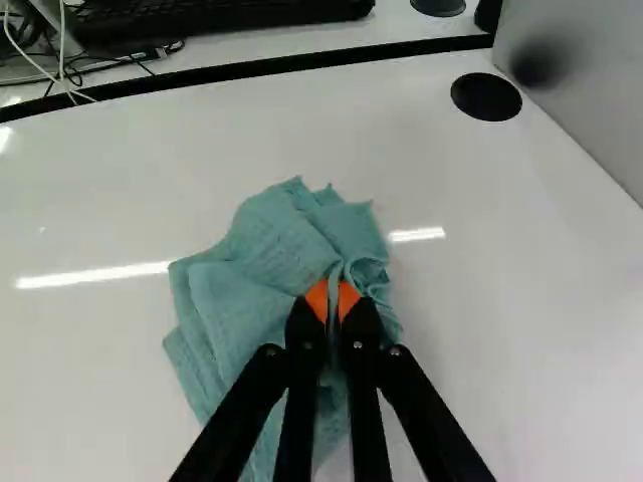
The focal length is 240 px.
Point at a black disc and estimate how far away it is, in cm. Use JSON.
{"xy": [483, 95], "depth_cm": 30.6}
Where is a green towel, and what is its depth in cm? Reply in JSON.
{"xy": [293, 236], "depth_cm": 19.6}
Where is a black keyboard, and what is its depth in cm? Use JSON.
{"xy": [122, 22], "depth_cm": 32.5}
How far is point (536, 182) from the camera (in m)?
0.26
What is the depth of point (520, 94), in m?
0.31
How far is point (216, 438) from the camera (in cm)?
8.6
